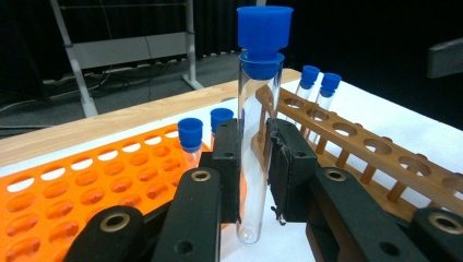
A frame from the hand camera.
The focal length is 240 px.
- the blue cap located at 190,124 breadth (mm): 14
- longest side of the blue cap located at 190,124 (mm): 22
